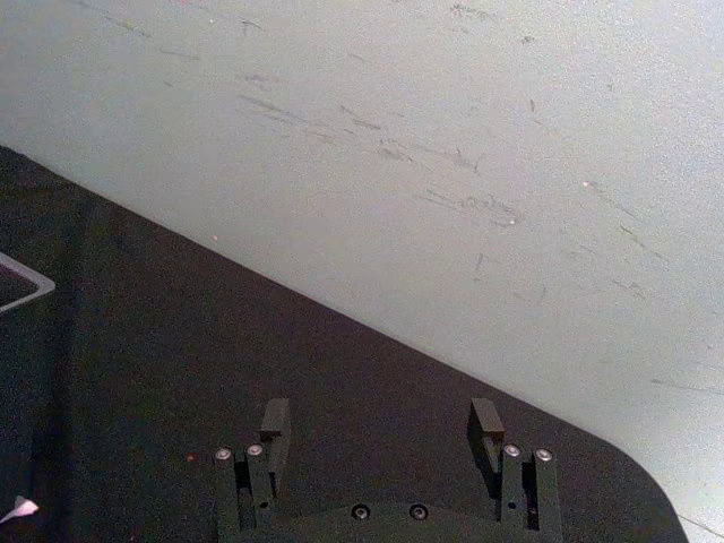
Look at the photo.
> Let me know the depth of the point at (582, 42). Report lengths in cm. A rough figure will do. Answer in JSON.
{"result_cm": 32}
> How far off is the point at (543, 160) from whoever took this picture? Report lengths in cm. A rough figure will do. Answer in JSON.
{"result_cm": 36}
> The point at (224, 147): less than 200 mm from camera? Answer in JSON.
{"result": false}
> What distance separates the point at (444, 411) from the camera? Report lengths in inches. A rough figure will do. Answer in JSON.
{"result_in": 15}
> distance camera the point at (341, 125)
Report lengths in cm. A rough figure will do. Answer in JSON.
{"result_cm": 39}
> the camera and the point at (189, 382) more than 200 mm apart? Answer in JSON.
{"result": true}
